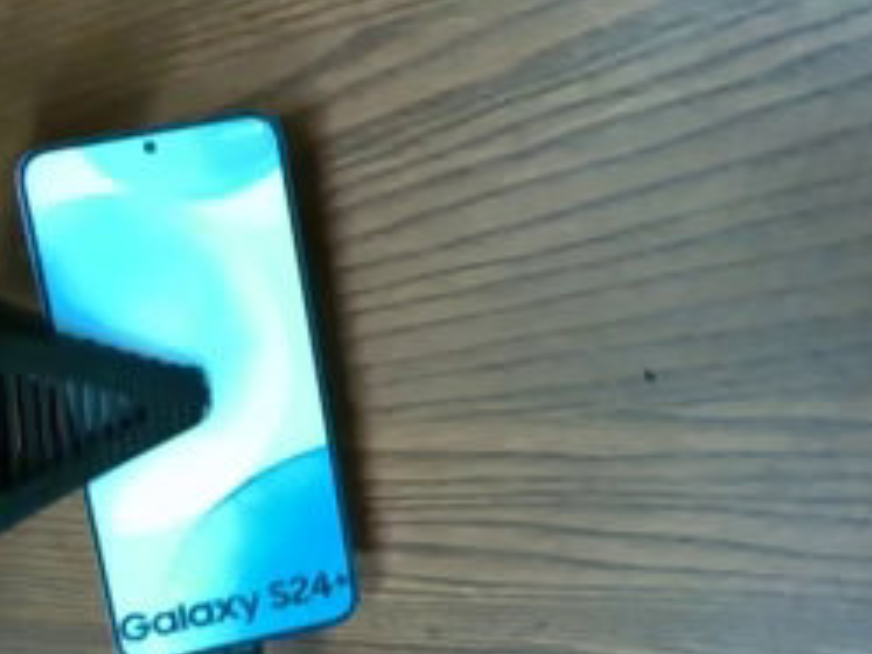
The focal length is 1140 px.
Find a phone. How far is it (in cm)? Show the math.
Position in the image: (159, 204)
Opposite edges: (144, 134), (252, 640)
Size in pixels = sqrt((252 - 144)^2 + (640 - 134)^2) = 517 px
Actual size: about 15.6 cm
Depth = focal length * actual size / size in pixels = 1140 * 15.6 / 517 = 34.4 cm
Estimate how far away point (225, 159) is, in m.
0.332
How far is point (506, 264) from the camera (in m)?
0.324
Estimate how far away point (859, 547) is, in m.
0.289
